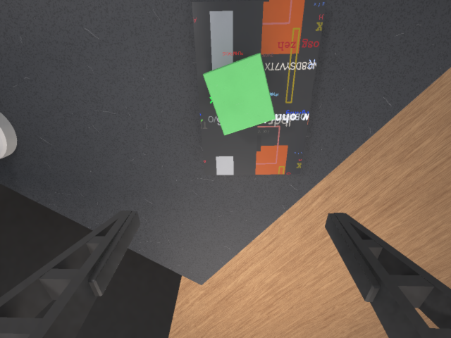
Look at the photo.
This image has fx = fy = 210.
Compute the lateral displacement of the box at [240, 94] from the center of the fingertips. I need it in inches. right: 0.3
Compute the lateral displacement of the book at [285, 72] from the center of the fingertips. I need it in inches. right: 2.5
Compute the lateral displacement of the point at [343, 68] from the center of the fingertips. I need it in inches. right: 5.8
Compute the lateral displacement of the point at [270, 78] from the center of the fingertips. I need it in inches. right: 1.8
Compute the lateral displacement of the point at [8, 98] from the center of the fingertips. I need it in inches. left: 12.5
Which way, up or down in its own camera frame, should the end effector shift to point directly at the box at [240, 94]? up
